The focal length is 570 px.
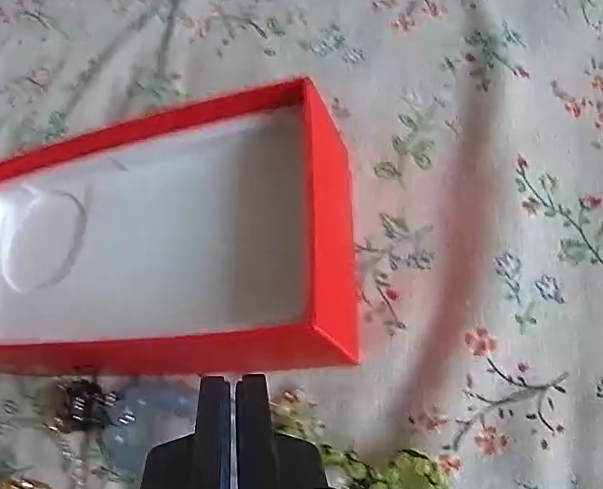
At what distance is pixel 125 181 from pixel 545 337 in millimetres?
180

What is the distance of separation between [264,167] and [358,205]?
5.0 centimetres

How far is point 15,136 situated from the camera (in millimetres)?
322

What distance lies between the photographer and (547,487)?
17.5cm

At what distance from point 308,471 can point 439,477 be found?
11.4cm

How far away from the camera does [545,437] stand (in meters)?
0.181

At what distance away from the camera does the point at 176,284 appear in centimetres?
20.7

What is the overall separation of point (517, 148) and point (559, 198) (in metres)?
0.027

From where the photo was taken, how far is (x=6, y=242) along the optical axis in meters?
0.251

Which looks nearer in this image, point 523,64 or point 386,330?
point 386,330

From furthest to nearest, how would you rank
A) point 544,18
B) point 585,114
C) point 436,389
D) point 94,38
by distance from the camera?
point 94,38, point 544,18, point 585,114, point 436,389

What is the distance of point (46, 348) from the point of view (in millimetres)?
195

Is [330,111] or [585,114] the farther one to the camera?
[330,111]

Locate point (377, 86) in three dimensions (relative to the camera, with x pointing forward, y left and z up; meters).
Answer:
(0.256, -0.036, 0.072)

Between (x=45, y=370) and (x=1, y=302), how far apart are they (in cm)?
3.7

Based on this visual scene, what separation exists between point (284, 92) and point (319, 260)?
0.068m

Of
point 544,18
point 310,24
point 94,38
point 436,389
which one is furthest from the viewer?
point 94,38

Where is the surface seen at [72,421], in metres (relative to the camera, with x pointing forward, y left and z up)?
(0.237, 0.103, -0.081)

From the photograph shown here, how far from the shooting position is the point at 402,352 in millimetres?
209

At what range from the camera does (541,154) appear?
0.721ft

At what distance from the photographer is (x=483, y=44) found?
24.7 cm

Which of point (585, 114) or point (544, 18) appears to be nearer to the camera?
point (585, 114)

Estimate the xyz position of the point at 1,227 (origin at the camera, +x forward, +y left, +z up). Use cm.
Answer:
(25.3, 14.6, 0.8)
